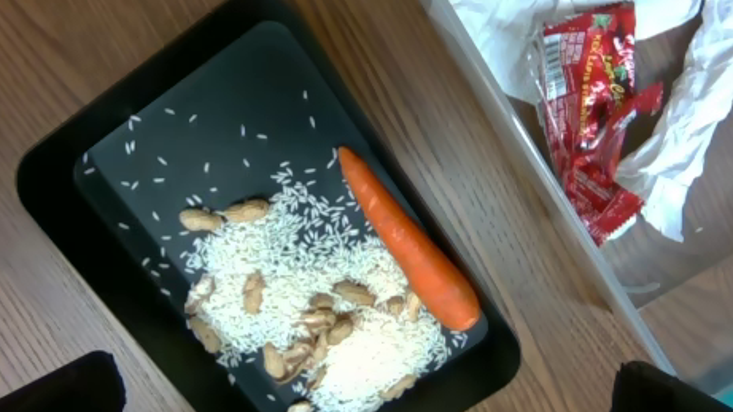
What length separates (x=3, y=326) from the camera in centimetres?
34.6

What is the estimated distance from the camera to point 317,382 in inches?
13.90

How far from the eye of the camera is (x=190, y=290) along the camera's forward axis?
0.34 metres

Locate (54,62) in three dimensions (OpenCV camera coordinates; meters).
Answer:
(-0.188, -0.086, 0.309)

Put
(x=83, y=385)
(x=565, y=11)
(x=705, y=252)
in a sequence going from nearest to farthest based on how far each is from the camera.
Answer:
(x=83, y=385) → (x=565, y=11) → (x=705, y=252)

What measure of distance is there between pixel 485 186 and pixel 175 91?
7.92 inches

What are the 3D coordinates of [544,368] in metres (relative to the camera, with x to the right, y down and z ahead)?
(0.123, 0.112, 0.355)

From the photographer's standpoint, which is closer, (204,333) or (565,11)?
(565,11)

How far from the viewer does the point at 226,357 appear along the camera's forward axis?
351 mm

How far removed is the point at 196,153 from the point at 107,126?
0.06m

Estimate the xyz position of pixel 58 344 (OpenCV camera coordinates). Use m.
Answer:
(-0.209, 0.094, 0.350)

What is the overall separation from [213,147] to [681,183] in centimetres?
28.4

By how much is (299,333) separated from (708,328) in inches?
10.96

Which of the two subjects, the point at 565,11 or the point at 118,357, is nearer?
the point at 565,11

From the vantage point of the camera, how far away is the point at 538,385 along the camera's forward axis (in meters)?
0.36

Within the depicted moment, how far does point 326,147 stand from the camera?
32.0cm

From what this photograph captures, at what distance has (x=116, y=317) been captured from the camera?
0.31 meters

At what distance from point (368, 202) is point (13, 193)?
0.23m

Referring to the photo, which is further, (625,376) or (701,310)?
(701,310)

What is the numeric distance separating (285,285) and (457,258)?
0.372ft

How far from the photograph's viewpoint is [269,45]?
1.008 feet

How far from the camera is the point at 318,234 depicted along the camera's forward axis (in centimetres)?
33.1

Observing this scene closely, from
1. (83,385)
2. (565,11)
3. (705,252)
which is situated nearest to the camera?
(83,385)
